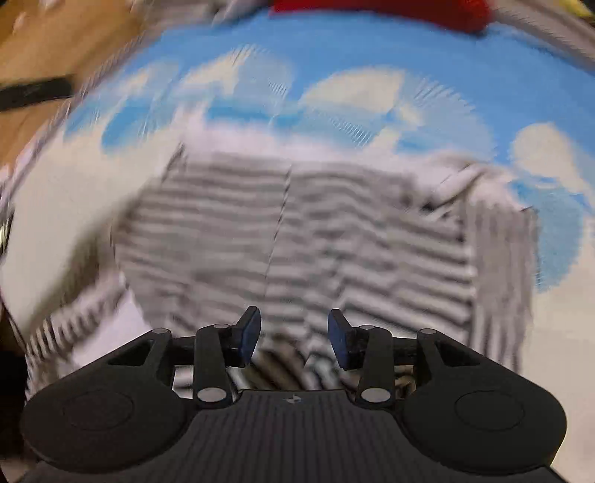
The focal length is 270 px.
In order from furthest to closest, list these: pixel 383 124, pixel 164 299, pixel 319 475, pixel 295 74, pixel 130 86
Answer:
pixel 130 86 → pixel 295 74 → pixel 383 124 → pixel 164 299 → pixel 319 475

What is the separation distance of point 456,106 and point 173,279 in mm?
431

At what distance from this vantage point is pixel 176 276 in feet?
0.885

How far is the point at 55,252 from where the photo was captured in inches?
13.82

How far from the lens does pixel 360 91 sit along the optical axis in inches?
14.03

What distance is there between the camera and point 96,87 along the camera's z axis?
25.40 inches

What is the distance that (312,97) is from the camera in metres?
0.366

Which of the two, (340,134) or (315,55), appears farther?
(315,55)

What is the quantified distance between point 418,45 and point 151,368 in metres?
0.616

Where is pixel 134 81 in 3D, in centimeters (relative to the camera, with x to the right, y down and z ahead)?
(-42.3, -45.3, 55.4)

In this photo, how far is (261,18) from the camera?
56.0 cm

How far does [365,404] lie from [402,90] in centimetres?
42.3

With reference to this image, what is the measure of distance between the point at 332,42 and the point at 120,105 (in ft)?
1.644

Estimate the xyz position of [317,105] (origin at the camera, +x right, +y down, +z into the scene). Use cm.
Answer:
(3.5, -20.5, 35.6)

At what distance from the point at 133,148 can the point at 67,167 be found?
0.791 feet

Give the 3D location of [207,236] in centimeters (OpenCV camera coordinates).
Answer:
(-9.0, -1.5, 28.3)

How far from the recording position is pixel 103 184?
383mm

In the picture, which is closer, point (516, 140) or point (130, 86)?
point (516, 140)

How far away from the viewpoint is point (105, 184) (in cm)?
38.2

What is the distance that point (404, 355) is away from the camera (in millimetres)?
82

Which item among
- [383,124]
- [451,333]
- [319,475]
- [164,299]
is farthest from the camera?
[383,124]

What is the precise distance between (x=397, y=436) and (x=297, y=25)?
72.2 centimetres

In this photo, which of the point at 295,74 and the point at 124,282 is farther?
the point at 295,74
